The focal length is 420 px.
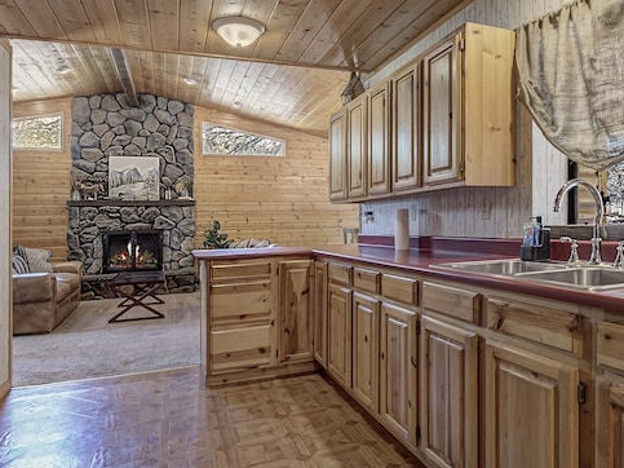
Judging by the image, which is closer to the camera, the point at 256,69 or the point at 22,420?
the point at 22,420

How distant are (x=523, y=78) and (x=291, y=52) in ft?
6.08

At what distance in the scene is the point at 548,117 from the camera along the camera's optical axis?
205 centimetres

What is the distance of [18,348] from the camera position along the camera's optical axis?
3.84 m

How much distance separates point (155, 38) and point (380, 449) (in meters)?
3.08

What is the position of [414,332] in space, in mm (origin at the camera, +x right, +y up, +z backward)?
(453, -440, -1885)

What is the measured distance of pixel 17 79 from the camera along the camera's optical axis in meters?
5.62

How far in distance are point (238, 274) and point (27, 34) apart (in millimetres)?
2220

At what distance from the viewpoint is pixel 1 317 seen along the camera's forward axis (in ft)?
8.93

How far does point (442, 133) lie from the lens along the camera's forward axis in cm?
235

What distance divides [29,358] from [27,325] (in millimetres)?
910

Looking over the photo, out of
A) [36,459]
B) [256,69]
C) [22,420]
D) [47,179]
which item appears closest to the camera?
[36,459]

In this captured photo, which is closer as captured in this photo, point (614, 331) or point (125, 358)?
point (614, 331)

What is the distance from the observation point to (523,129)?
227 centimetres

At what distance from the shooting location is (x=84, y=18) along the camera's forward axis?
2734 mm

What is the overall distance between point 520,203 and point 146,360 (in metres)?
3.06

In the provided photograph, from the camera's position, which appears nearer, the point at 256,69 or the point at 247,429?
the point at 247,429

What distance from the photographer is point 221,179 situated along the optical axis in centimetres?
753

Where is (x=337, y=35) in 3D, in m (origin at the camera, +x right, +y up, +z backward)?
(0.19, 1.44, -3.05)

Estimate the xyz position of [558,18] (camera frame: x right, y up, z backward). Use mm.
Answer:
(1180, 1030, -2037)

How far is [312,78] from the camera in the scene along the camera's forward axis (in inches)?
202

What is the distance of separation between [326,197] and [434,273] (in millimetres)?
6403

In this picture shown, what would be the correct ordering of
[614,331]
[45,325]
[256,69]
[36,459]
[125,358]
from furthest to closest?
[256,69] > [45,325] > [125,358] > [36,459] > [614,331]
